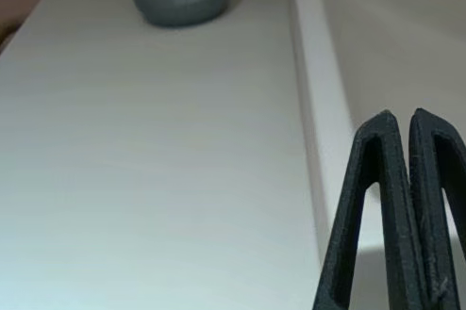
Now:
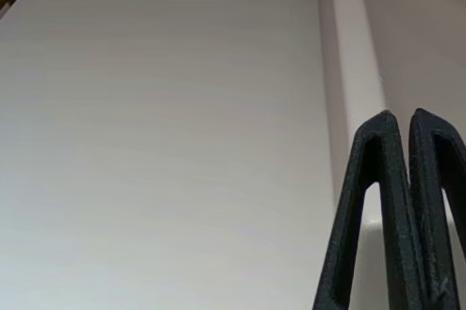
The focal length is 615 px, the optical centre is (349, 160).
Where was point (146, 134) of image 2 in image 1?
[132, 178]
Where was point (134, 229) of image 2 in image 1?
[126, 272]
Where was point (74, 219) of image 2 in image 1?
[68, 267]
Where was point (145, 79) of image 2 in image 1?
[128, 125]
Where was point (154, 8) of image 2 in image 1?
[133, 53]
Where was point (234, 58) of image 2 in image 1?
[213, 97]
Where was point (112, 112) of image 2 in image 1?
[98, 160]
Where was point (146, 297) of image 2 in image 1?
out of view
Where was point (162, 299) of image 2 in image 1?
out of view
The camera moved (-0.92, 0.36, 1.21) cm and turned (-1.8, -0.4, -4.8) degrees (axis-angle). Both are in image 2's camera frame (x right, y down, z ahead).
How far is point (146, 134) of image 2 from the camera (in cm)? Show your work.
Same point in image 1: (132, 178)
Lens distortion: small
With the camera's turn undone = (132, 178) rotated by (1.8, 0.4, 4.8) degrees = (137, 141)
Parallax in x = 137 - 146 = -9 px, too small to triangulate
Depth by eye: about 31.9 cm
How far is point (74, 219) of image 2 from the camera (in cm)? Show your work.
Same point in image 1: (68, 267)
Lens distortion: small
With the camera's turn undone = (68, 267) rotated by (1.8, 0.4, 4.8) degrees = (67, 223)
Parallax in x = 67 - 74 = -7 px, too small to triangulate
Depth by eye: about 27.2 cm
